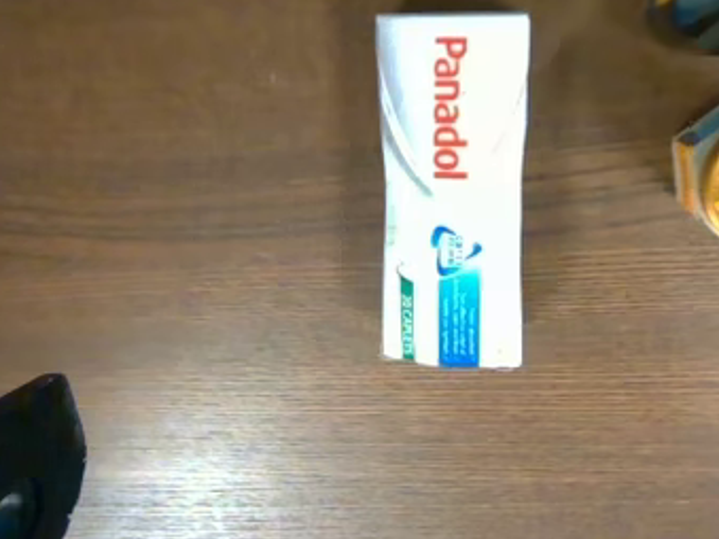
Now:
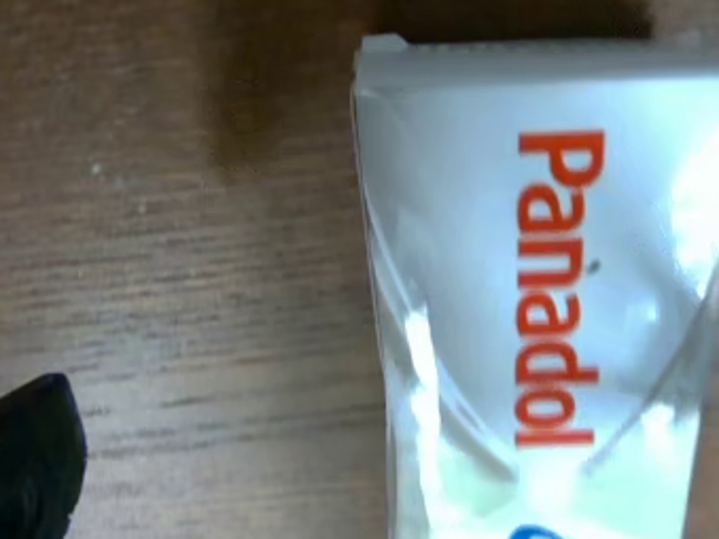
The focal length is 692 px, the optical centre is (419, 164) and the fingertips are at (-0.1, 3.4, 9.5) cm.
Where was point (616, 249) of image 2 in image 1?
[472, 85]
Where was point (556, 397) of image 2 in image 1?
[450, 154]
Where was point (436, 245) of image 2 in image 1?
[401, 82]
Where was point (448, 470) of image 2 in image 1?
[405, 192]
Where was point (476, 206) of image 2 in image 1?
[417, 66]
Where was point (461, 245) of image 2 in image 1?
[411, 82]
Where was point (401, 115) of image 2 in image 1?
[395, 30]
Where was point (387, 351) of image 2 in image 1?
[383, 133]
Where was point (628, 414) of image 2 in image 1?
[486, 169]
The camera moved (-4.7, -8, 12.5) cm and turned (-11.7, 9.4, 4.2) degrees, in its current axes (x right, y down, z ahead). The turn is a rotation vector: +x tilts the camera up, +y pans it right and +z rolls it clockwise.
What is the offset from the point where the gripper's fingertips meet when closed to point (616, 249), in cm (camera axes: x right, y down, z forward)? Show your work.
In image 1: (472, 85)
Lens distortion: small
Without the rotation = (472, 85) rotated by (11.7, -9.4, -4.2) degrees = (346, -64)
Disparity in y = -64 − 249 = -313 px
Pixels from centre = -64 − 164 = -228 px
Depth = (focal length × move down − pixels from centre × move ahead) ÷ disparity = (692 × (-8) − (-228) × 12.5) ÷ (-313) = (-5536 − (-2850)) ÷ (-313) = -2686 ÷ (-313) = 8.6 cm
Right of the camera = (x − centre x) × depth ÷ focal length = (616 − 419) × 8.6 ÷ 692 = 2.4 cm
Down from the camera = (y − centre y) × depth ÷ focal length = (249 − 164) × 8.6 ÷ 692 = 1.1 cm
From the fingertips = (right, down, depth) − fingertips = (2.4, 1.1, 8.6) − (-0.1, 3.4, 9.5) = (2.5, -2.3, -0.9) cm
Would the fingertips close on that exact spot? no
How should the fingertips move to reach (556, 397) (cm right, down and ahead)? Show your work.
In image 1: (450, 154)
Lens distortion: small
Without the rotation = (450, 154) rotated by (11.7, -9.4, -4.2) degrees = (329, 11)
Disparity in y = 11 − 397 = -386 px
Pixels from centre = 11 − 164 = -153 px
Depth = (focal length × move down − pixels from centre × move ahead) ÷ disparity = (692 × (-8) − (-153) × 12.5) ÷ (-386) = (-5536 − (-1912.5)) ÷ (-386) = -3623.5 ÷ (-386) = 9.4 cm
Right of the camera = (x − centre x) × depth ÷ focal length = (556 − 419) × 9.4 ÷ 692 = 1.9 cm
Down from the camera = (y − centre y) × depth ÷ focal length = (397 − 164) × 9.4 ÷ 692 = 3.2 cm
From the fingertips = (right, down, depth) − fingertips = (1.9, 3.2, 9.4) − (-0.1, 3.4, 9.5) = (2.0, -0.2, -0.1) cm
Would the fingertips close on that exact spot? yes
